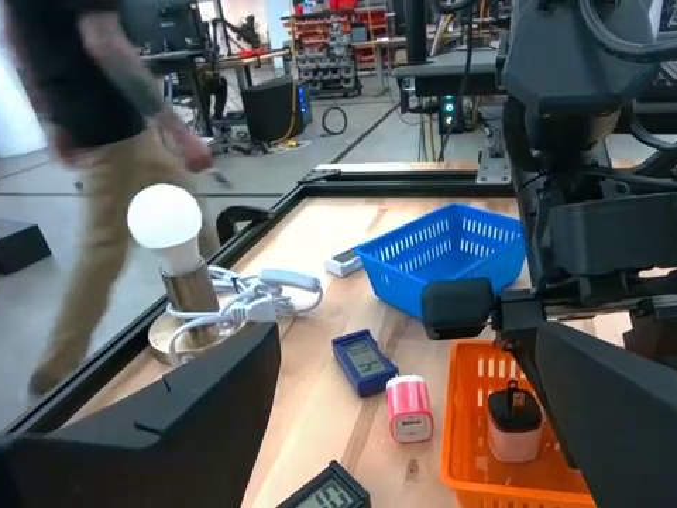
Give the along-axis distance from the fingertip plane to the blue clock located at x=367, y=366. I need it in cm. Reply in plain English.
The along-axis distance from the fingertips to the blue clock located at x=367, y=366 works out to 21.3 centimetres.
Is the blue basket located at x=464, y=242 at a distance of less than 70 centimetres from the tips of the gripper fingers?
yes
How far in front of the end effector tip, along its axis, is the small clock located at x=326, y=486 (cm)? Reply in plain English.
The forward offset of the small clock located at x=326, y=486 from the gripper's fingertips along the approach axis is 11.2 centimetres.
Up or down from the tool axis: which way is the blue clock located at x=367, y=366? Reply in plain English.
In gripper coordinates, pointing straight at the blue clock located at x=367, y=366 requires the gripper to move down.
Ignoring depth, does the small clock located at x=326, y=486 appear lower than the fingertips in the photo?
Yes.
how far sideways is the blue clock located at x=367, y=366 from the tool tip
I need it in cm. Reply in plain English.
Seen from the wrist camera, the blue clock located at x=367, y=366 is offset from the fingertips by 1.3 centimetres to the left.
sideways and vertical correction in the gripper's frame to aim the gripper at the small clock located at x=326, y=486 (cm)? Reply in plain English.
Aligning the claw with the small clock located at x=326, y=486 in the gripper's frame takes 3.6 centimetres to the left and 16.4 centimetres down.
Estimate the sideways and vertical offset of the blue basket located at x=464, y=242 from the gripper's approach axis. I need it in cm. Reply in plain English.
The sideways and vertical offset from the gripper's axis to the blue basket located at x=464, y=242 is 9.8 centimetres to the right and 10.7 centimetres down.
